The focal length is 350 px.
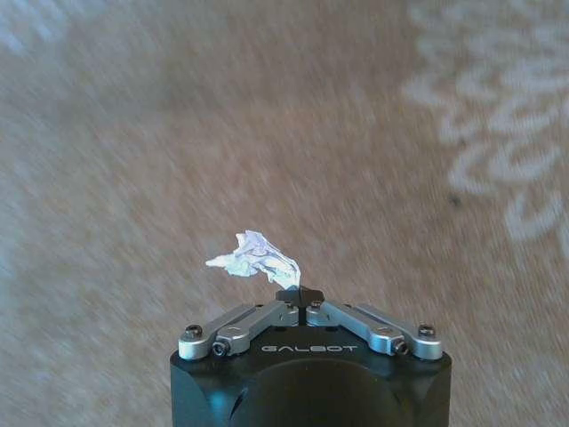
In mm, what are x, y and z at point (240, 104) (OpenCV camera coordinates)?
(-39, -111, 346)

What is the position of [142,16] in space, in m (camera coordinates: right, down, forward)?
(-0.157, -0.229, 0.395)

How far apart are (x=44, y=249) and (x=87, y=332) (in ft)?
0.291

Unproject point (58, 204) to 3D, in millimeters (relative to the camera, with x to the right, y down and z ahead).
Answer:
(-208, -11, 324)

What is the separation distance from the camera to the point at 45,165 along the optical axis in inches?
13.39

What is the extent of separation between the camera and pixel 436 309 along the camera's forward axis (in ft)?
0.863

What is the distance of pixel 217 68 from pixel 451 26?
24.1 cm

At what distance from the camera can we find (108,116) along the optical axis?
0.354 metres

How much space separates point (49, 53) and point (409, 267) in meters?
0.440

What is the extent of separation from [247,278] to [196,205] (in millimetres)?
81

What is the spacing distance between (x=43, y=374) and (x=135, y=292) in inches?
3.65

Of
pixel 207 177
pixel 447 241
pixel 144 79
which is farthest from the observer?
pixel 144 79

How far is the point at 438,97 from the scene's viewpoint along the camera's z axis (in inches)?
12.93

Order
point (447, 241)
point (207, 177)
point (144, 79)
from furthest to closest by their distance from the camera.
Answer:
1. point (144, 79)
2. point (207, 177)
3. point (447, 241)

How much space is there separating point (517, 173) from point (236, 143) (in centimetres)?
24.9

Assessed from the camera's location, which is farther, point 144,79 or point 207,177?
point 144,79

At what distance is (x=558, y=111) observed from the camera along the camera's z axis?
0.308 m

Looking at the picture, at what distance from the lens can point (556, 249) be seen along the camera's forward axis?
26.9cm

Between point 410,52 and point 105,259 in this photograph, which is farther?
point 410,52

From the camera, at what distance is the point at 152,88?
362 mm

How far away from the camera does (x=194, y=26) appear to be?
384 mm

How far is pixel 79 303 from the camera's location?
0.290m
